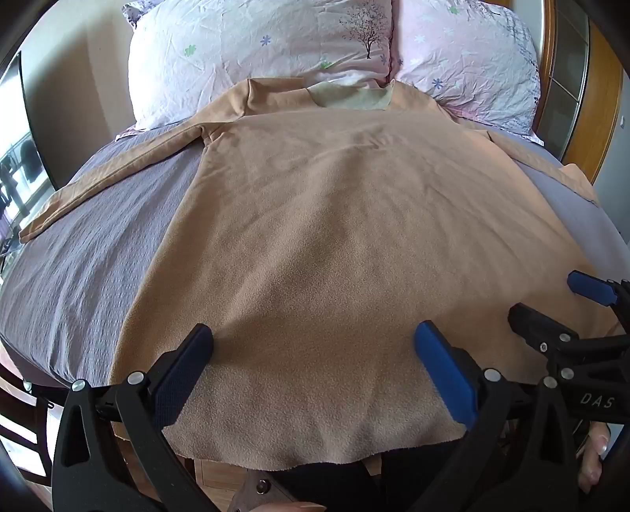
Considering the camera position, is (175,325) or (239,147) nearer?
(175,325)

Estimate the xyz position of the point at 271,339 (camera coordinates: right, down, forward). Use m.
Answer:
(-0.021, 0.040, 0.112)

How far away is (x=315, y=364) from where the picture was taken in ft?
0.341

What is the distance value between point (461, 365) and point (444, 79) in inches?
21.02

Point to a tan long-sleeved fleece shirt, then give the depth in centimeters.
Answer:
(315, 221), 16.4 centimeters

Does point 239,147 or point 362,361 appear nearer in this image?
point 362,361

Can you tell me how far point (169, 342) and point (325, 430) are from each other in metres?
0.090

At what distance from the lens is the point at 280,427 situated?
3.35 inches

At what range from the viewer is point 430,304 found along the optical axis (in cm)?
12.2

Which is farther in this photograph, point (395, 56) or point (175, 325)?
point (395, 56)

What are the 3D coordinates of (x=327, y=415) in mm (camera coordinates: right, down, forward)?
(5, 68, 89)

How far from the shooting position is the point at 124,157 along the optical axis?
285 millimetres

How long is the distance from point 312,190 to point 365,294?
0.098m

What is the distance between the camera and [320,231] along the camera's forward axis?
0.158 m

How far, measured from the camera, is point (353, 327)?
11.6cm

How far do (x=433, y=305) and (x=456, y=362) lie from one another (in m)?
0.053

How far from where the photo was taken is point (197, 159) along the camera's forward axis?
248 mm

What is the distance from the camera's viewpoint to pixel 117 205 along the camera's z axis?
0.651ft

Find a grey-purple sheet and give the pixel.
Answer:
[79,268]
